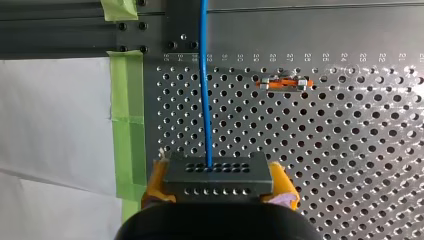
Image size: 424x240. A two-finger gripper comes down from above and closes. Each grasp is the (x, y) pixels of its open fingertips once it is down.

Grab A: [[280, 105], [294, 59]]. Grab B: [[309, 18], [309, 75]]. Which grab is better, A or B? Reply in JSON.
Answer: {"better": "A", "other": "finger_hits_object"}

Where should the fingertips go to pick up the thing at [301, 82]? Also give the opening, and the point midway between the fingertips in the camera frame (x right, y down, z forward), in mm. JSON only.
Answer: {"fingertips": [[282, 103], [284, 63]], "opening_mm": 32, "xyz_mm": [57, -36, 243]}

